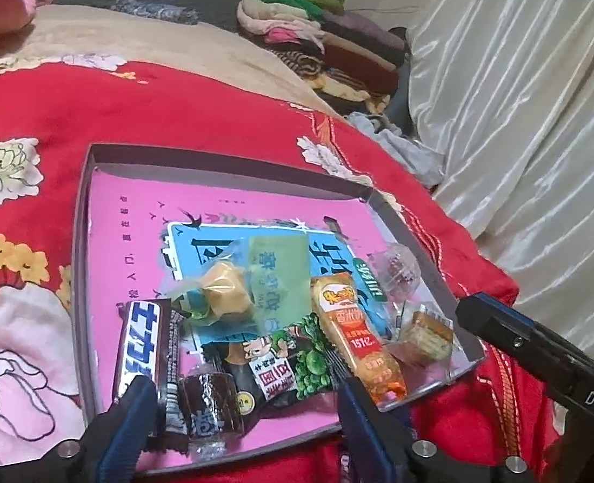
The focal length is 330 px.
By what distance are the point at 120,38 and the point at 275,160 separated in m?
0.65

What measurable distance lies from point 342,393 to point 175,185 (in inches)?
8.39

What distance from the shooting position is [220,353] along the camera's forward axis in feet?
0.50

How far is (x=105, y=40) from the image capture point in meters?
0.60

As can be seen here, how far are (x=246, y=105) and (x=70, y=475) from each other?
532mm

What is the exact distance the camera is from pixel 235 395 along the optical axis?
135mm

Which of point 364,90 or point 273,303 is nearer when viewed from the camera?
point 273,303

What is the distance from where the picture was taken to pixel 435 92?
1.64m

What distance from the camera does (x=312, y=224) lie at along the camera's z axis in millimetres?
312

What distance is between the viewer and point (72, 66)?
354 millimetres

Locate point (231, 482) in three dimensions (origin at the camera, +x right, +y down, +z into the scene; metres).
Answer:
(-0.025, 0.101, 0.112)

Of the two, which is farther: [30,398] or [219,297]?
[219,297]

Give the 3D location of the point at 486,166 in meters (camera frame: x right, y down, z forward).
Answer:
(0.878, -0.371, 1.340)

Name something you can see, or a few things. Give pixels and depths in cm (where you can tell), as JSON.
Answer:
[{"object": "white curtain", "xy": [553, 113]}, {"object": "dark brown wrapped candy", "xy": [211, 405], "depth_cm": 12.2}, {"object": "pink floor", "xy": [111, 271], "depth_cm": 17.1}, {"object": "green pea packet", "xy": [284, 363], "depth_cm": 15.7}, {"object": "white-lettered chocolate bar", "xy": [141, 351], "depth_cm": 13.1}]

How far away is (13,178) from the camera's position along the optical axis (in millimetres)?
166

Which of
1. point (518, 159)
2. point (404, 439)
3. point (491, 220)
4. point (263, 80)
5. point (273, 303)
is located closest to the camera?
point (404, 439)

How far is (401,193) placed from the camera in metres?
0.51

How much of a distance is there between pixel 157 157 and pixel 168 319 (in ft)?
0.50
